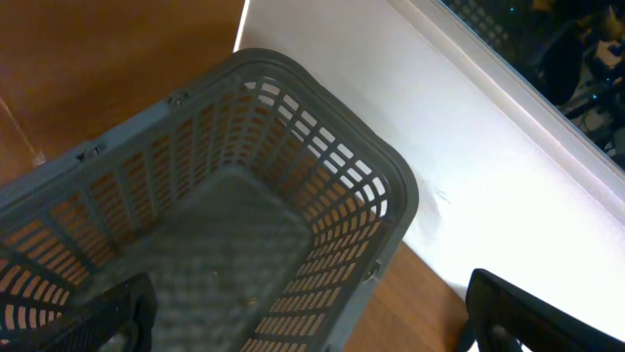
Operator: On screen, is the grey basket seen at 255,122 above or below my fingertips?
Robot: Above.
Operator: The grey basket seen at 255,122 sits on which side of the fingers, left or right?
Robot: Left.
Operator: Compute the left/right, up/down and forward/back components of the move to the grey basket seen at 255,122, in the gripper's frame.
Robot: 94 mm to the left / 74 mm down / 423 mm forward.
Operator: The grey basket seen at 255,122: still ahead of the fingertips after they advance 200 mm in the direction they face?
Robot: Yes.
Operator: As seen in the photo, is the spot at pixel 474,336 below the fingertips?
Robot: Yes.
